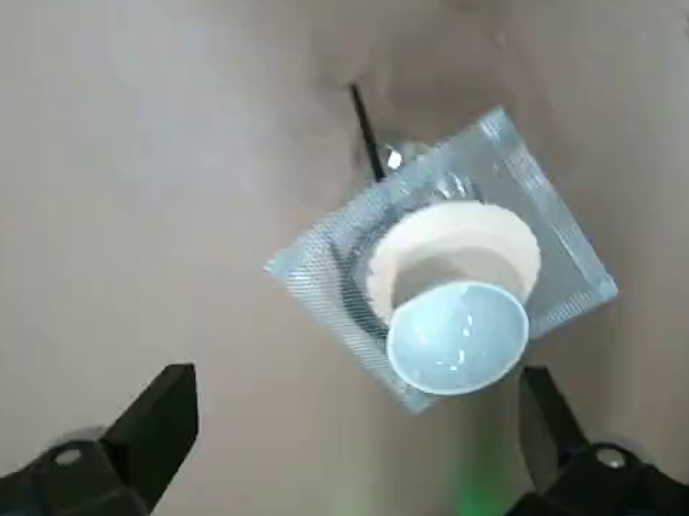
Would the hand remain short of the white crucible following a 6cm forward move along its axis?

Yes

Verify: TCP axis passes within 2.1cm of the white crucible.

No

